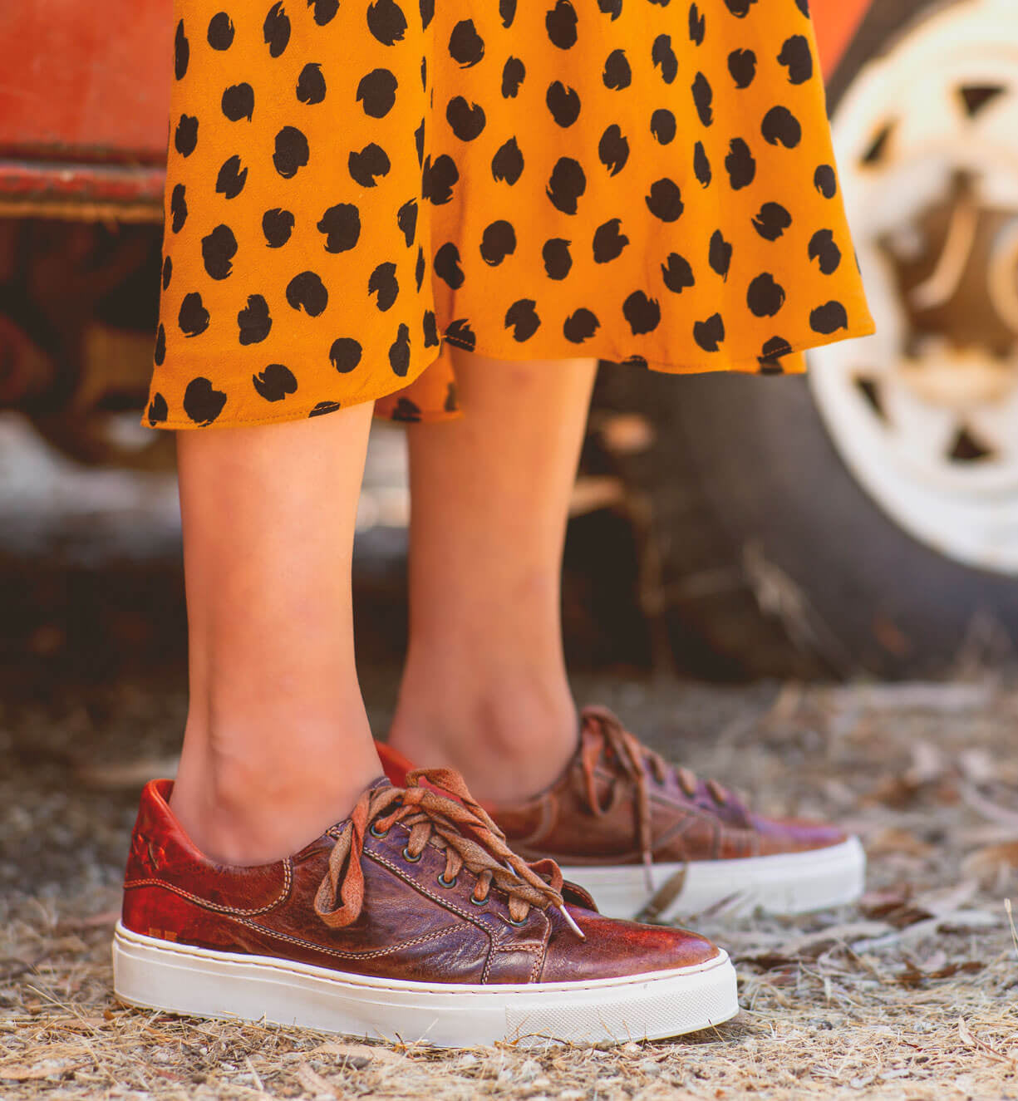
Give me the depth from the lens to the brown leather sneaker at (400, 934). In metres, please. 0.790 metres
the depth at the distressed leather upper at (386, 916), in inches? 31.2 inches
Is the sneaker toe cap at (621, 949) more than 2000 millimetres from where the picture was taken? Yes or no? No
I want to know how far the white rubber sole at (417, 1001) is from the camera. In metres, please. 0.784 metres
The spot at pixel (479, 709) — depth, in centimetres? 96.4 centimetres
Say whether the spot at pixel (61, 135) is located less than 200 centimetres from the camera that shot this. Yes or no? Yes
